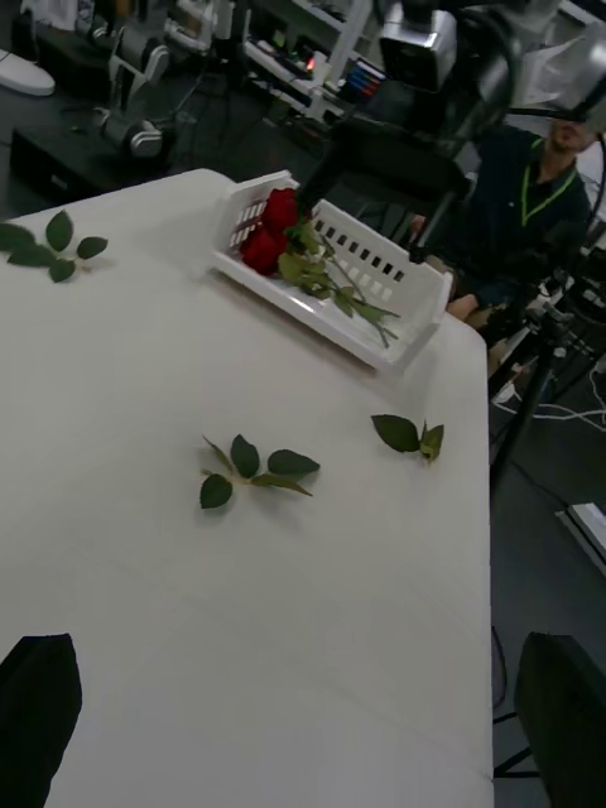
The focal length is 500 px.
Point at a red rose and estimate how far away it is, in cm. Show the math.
Location: (261, 250)
Edges: (245, 241), (279, 257)
Size in the image = √((279 − 245)² + (257 − 241)²) = 38 px
True size ≈ 6.4 cm
Distance from the camera = focal length × true size / size in the image = 500 × 6.4 / 38 = 84.2 cm
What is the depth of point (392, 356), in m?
0.790
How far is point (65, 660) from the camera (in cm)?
10.1
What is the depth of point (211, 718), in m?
0.333
